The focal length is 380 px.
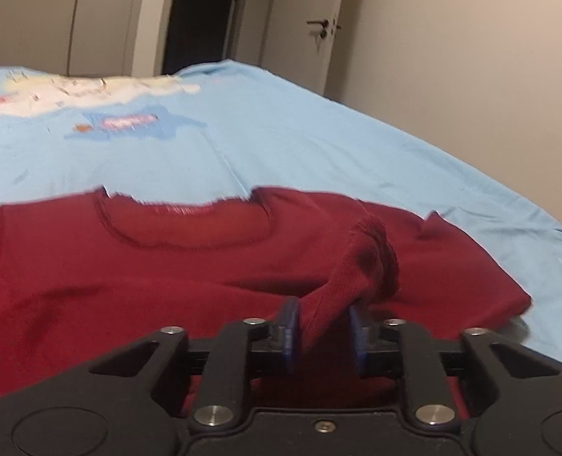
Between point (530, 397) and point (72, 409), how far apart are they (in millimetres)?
89

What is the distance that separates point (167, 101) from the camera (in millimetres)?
818

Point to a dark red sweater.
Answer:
[69,287]

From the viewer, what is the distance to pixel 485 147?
153.7cm

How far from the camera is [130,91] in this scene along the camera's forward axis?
955 mm

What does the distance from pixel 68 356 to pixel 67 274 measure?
0.061 metres

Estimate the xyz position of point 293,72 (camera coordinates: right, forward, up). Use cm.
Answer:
(6.4, 235.1, 102.6)

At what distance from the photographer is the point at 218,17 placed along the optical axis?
3.855 metres

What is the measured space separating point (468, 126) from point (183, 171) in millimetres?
1613

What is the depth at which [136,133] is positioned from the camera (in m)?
0.554

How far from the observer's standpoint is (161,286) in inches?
7.37

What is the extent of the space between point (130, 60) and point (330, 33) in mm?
1420

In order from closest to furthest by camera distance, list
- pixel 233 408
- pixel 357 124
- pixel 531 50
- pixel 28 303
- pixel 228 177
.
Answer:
pixel 233 408 → pixel 28 303 → pixel 228 177 → pixel 357 124 → pixel 531 50

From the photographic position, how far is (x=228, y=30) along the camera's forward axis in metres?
3.910

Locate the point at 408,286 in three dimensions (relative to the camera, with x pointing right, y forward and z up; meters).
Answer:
(0.078, 0.222, -0.037)

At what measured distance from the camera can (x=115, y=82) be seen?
113.1 centimetres

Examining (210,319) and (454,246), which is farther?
(454,246)

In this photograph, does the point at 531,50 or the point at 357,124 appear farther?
the point at 531,50
